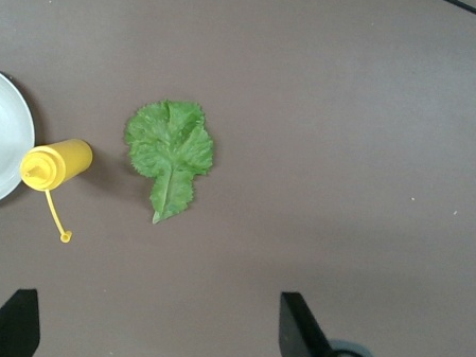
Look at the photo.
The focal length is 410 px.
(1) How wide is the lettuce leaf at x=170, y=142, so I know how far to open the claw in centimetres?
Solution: 11 cm.
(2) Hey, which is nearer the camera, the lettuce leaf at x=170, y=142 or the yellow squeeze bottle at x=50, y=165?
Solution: The yellow squeeze bottle.
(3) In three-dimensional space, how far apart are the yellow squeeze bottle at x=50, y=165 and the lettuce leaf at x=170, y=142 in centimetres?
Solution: 18 cm.
